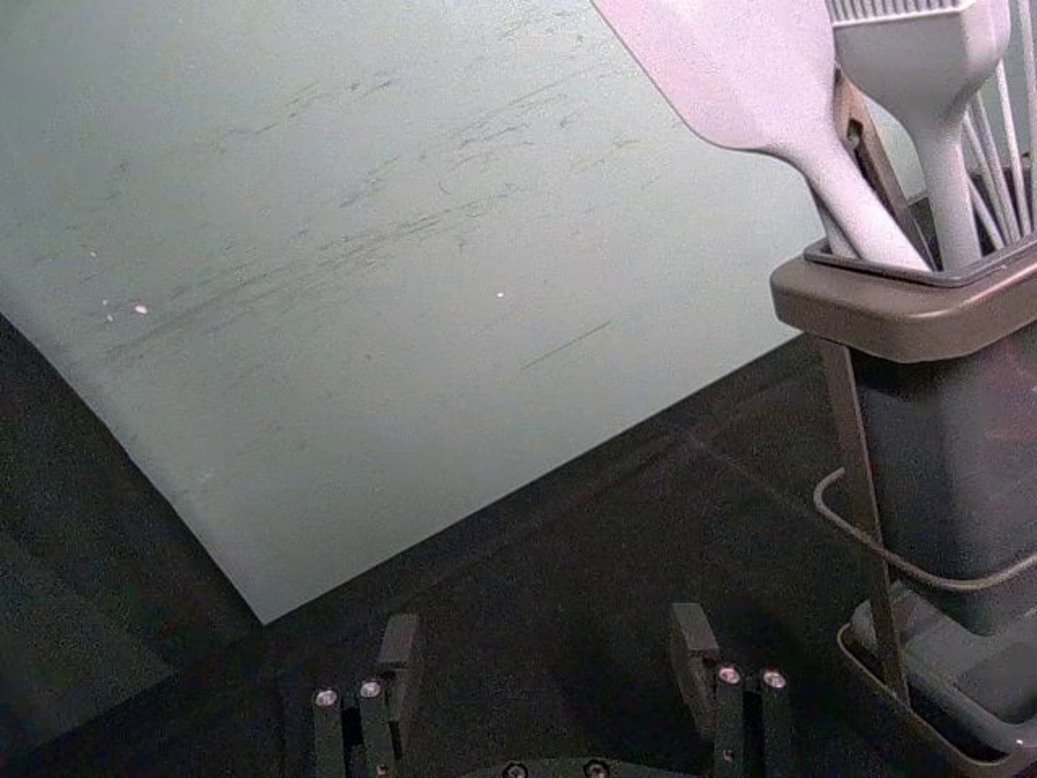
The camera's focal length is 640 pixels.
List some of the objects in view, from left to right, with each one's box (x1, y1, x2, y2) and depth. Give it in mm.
1. dark utensil holder: [771, 242, 1037, 634], 143 mm
2. brown tongs: [826, 71, 933, 266], 151 mm

